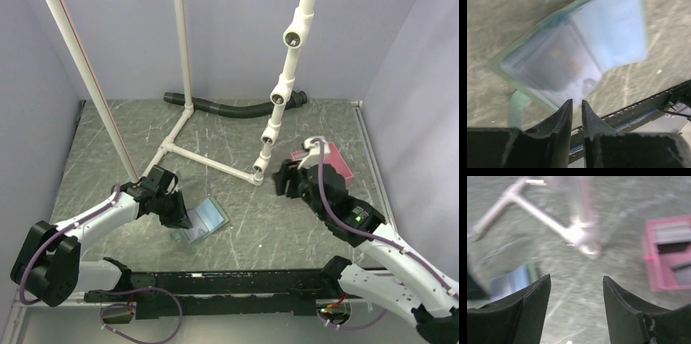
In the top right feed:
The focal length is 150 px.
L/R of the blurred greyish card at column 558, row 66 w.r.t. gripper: left
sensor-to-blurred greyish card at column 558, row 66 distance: 145 mm
